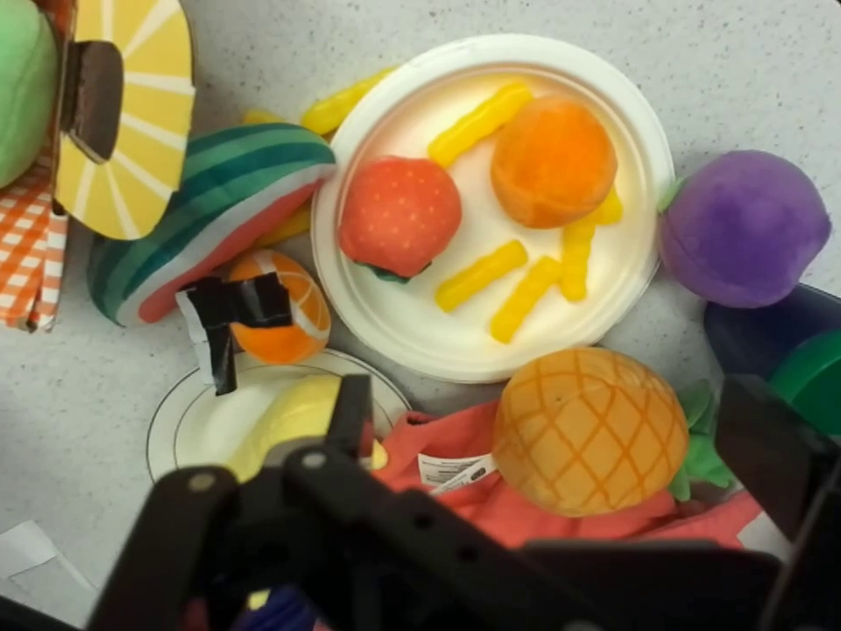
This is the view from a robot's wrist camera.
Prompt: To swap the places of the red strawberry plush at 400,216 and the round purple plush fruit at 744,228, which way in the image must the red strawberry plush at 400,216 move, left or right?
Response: right

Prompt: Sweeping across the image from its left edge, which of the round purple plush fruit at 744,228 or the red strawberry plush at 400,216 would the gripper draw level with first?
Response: the red strawberry plush

